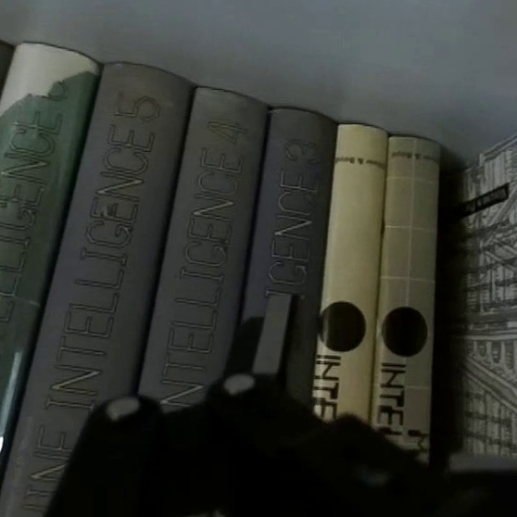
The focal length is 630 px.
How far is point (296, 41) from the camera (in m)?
0.251
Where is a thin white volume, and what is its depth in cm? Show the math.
Position in the image: (342, 388)
Opposite edges: (325, 270), (378, 274)
Size in the image = √((378 - 325)² + (274 - 270)²) = 53 px
Physical size ≈ 2.6 cm
Distance from the camera = focal length · physical size / size in the image = 630 · 2.6 / 53 = 30.9 cm
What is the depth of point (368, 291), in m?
0.304
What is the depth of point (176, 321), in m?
0.281
